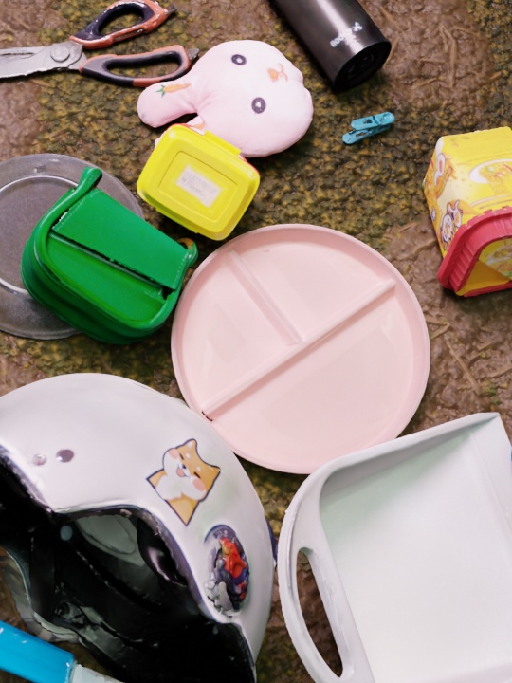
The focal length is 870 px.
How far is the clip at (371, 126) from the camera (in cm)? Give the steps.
Opposite edges: (341, 137), (394, 117)
Actual size ≈ 5.6 cm
Apparent size = √((394 − 341)² + (137 − 117)²) = 57 px
Depth = focal length × actual size ÷ apparent size = 870 × 5.6 ÷ 57 = 85.5 cm
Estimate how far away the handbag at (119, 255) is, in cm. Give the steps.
Opposite edges: (42, 217), (169, 317)
Actual size ≈ 13.6 cm
Apparent size = √((169 − 42)² + (317 − 217)²) = 162 px
Depth = focal length × actual size ÷ apparent size = 870 × 13.6 ÷ 162 = 73.0 cm
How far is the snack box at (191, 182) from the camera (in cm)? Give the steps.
Opposite edges: (150, 153), (247, 209)
Actual size ≈ 9.7 cm
Apparent size = √((247 − 150)² + (209 − 153)²) = 112 px
Depth = focal length × actual size ÷ apparent size = 870 × 9.7 ÷ 112 = 75.3 cm
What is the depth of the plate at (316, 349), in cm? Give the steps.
Opposite edges: (170, 349), (430, 349)
Actual size ≈ 23.1 cm
Apparent size = 430 − 170 = 260 px
Depth = focal length × actual size ÷ apparent size = 870 × 23.1 ÷ 260 = 77.3 cm
